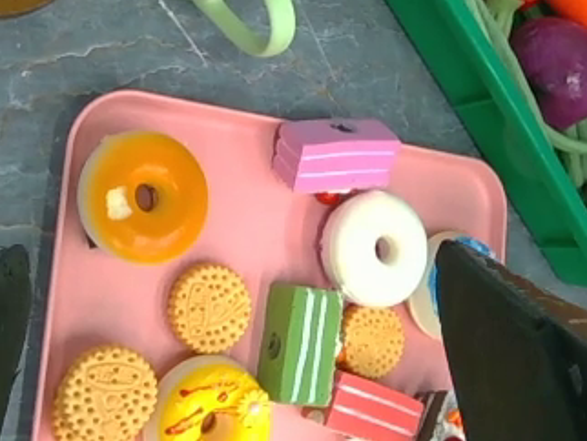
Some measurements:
(1) How far away from the viewer does the white donut at (x=374, y=246) sit? Report lengths in m.
Solution: 0.441 m.
(2) Depth of the green cake slice at (x=299, y=343) from the viewer? Report lengths in m.
Solution: 0.399 m.
(3) How far does the tray at (x=77, y=299) lie from the point of view of this shot? Report lengths in m.
Solution: 0.359 m.
(4) Hey, which is nearer the camera, the orange donut at (x=143, y=195) or the spot at (x=560, y=438)?
Solution: The spot at (x=560, y=438).
(5) Looking at this photo, would you say the spot at (x=312, y=250) is nearer to the camera than the spot at (x=10, y=237)? (Y/N)
Solution: N.
(6) From where the camera is, is the yellow donut at (x=208, y=421) the more distant one compared to the spot at (x=487, y=430)? (Y/N)
Solution: Y.
